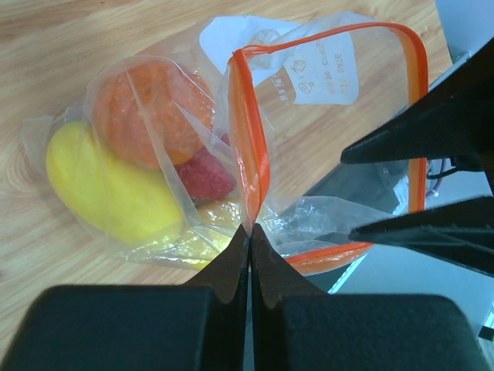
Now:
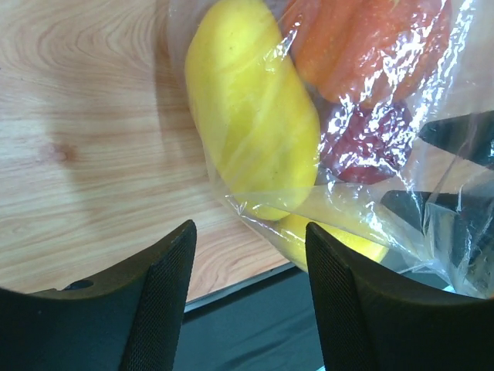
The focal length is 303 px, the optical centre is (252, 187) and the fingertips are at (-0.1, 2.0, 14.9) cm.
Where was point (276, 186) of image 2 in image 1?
[146, 234]
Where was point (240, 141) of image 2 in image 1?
[105, 217]
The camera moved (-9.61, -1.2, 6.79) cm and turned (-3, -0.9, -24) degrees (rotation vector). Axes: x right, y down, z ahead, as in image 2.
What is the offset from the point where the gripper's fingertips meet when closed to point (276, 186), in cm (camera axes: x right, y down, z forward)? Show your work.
Same point in image 1: (146, 234)
Lens distortion: small
Without the rotation = (146, 234) rotated by (3, 0.9, 24) degrees = (145, 172)
Disparity in x = 145 − 276 = -131 px
Pixels from centre = 145 − 252 = -107 px
Depth = (focal length × move right − pixels from centre × move ahead) / disparity = (303 × (-9.61) − (-107) × 6.79) / (-131) = (-2911.83 − (-726.53)) / (-131) = -2185.3 / (-131) = 16.7 cm
Right of the camera = (x − centre x) × depth / focal length = (276 − 252) × 16.7 / 303 = 1.3 cm
Down from the camera = (y − centre y) × depth / focal length = (186 − 187) × 16.7 / 303 = -0.1 cm
From the fingertips = (right, down, depth) − fingertips = (1.3, -0.1, 16.7) − (-0.1, 2.0, 14.9) = (1.4, -2.1, 1.8) cm
If I closed now, would that point be between the fingertips? no
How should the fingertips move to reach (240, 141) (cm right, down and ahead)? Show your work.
Same point in image 1: (105, 217)
Lens distortion: small
Without the rotation = (105, 217) rotated by (3, 0.9, 24) degrees = (114, 140)
Disparity in x = 114 − 240 = -126 px
Pixels from centre = 114 − 252 = -138 px
Depth = (focal length × move right − pixels from centre × move ahead) / disparity = (303 × (-9.61) − (-138) × 6.79) / (-126) = (-2911.83 − (-937.02)) / (-126) = -1974.81 / (-126) = 15.7 cm
Right of the camera = (x − centre x) × depth / focal length = (240 − 252) × 15.7 / 303 = -0.6 cm
Down from the camera = (y − centre y) × depth / focal length = (141 − 187) × 15.7 / 303 = -2.4 cm
From the fingertips = (right, down, depth) − fingertips = (-0.6, -2.4, 15.7) − (-0.1, 2.0, 14.9) = (-0.5, -4.4, 0.8) cm
If I closed now, would that point be between the fingertips? no
